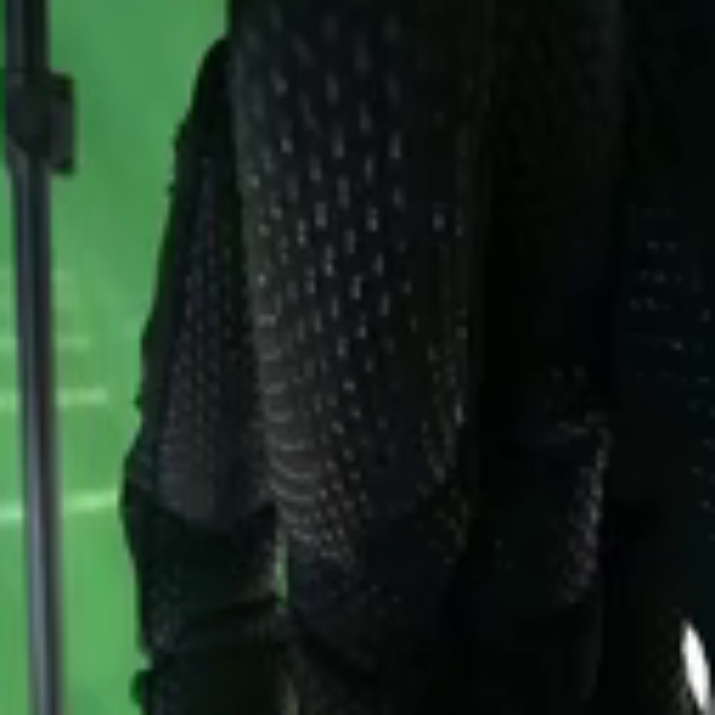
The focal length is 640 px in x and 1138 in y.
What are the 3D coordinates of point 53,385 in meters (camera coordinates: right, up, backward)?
(-0.179, -0.010, -0.395)

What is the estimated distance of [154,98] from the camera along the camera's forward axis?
116.9cm

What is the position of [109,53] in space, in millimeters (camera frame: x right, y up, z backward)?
(-415, 287, -1134)

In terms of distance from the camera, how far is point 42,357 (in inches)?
15.26

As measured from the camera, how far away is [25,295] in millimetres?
380

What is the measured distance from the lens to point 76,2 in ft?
3.635

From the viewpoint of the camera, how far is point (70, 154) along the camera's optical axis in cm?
38.2

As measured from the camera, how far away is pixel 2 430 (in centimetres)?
114.8

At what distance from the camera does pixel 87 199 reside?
1.147 m

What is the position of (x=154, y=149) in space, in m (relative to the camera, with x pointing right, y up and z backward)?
(-0.355, 0.206, -1.178)

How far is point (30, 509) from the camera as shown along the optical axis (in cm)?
39.1

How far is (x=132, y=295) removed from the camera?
3.915 ft
